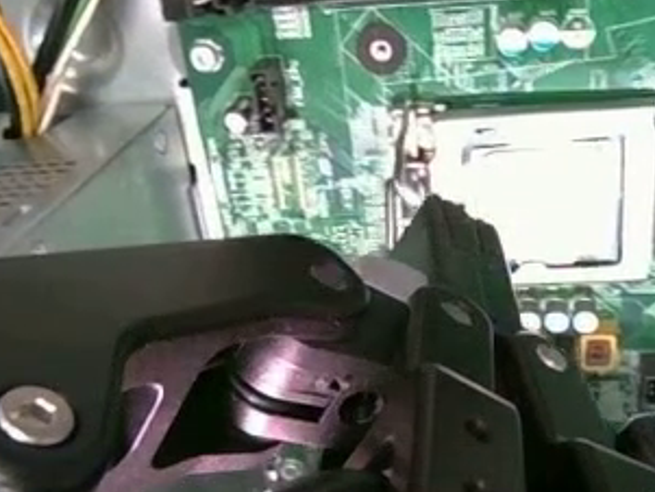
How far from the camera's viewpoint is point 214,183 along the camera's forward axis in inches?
9.23

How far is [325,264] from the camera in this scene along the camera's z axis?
0.12 metres

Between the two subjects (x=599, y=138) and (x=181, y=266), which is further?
(x=599, y=138)

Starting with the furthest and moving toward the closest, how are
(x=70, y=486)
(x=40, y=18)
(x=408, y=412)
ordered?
(x=40, y=18)
(x=408, y=412)
(x=70, y=486)

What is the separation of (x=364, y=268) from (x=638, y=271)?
0.359 ft

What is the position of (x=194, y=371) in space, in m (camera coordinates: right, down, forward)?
(-0.015, 0.015, 0.101)

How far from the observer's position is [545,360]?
0.12m

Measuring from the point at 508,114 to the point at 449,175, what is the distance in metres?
0.02

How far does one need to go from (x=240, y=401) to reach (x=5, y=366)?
4.1 cm

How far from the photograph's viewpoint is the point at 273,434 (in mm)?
111

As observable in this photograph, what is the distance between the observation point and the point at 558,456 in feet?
0.33

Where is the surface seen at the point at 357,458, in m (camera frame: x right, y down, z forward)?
(0.004, 0.026, 0.104)

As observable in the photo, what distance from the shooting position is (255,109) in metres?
0.21

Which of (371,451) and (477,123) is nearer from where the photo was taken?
(371,451)

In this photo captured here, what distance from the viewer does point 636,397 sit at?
235mm

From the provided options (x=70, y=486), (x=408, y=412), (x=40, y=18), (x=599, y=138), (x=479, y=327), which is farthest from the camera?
(x=40, y=18)

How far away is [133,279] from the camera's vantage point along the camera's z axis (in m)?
0.10

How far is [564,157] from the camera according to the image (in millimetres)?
204

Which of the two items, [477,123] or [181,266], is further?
[477,123]

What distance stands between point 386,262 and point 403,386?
4.0 centimetres

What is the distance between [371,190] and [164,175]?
0.175ft

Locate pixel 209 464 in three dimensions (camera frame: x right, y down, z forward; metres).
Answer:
(-0.015, 0.027, 0.106)

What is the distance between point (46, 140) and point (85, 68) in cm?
2.7
